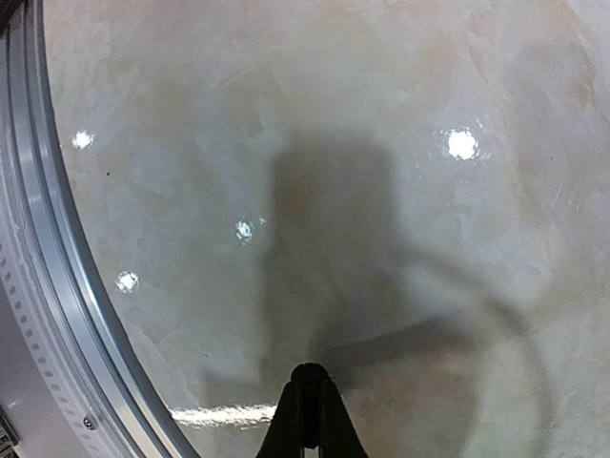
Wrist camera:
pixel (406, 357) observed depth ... 10 cm
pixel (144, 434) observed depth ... 15 cm
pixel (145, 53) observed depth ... 11 cm
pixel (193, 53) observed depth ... 10 cm
